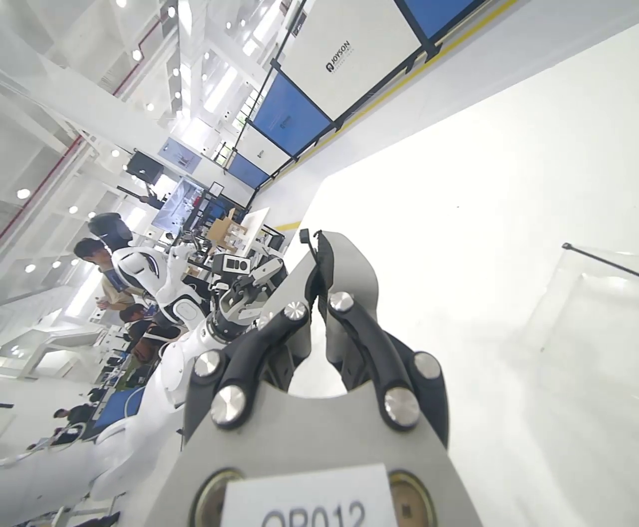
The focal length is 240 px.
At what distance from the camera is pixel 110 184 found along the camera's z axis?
504.2cm

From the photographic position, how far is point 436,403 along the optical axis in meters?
0.063

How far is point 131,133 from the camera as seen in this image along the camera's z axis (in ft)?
15.014

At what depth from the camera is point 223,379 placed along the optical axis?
0.208 ft

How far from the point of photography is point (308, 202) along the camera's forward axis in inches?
105.22

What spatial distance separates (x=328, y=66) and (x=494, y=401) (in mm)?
3032

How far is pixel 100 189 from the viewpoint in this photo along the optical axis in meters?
4.950

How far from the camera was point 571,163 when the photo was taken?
0.811 ft

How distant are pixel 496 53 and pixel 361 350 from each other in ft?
6.571

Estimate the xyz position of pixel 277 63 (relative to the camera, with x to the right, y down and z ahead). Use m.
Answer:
(-0.521, -2.156, 2.569)

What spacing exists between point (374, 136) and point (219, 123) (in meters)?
4.820

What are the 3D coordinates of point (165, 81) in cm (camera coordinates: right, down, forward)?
(-367.9, -396.3, 519.0)

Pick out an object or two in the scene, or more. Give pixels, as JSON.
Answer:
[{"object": "spare tie", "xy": [599, 258]}, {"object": "clear bag", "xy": [589, 309]}]

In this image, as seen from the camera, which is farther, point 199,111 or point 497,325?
point 199,111

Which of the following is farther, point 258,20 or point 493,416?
point 258,20

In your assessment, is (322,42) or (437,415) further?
(322,42)

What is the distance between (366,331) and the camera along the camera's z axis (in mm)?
74

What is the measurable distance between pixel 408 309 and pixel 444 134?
339 millimetres
